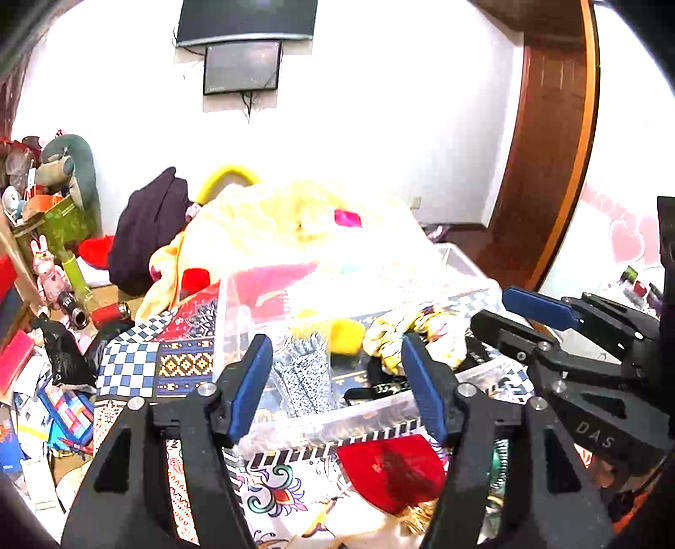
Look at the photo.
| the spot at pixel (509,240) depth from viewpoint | 1.88 m |
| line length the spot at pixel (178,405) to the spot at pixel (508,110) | 2.56 m |
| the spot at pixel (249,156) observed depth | 1.29 m |
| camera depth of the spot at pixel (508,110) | 1.54 m |
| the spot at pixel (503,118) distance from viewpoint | 1.58 m |
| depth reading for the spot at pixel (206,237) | 0.61 m |
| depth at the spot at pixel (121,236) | 0.56 m |
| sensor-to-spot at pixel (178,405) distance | 0.07 m |
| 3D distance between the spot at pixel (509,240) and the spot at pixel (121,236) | 2.51 m |
